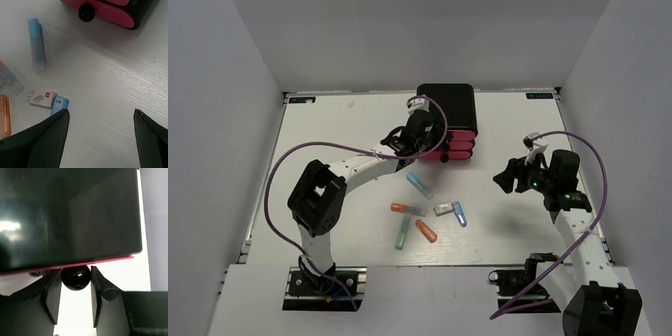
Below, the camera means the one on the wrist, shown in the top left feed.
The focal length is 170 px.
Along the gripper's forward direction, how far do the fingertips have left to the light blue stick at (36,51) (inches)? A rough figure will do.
Roughly 8 in

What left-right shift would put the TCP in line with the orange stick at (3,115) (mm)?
Left: 201 mm

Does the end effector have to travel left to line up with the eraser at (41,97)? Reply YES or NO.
YES

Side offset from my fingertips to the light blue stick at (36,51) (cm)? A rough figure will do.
Left: 14 cm

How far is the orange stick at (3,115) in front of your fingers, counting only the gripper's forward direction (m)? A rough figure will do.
Roughly 0.10 m

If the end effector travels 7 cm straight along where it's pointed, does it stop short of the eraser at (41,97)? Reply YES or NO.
YES

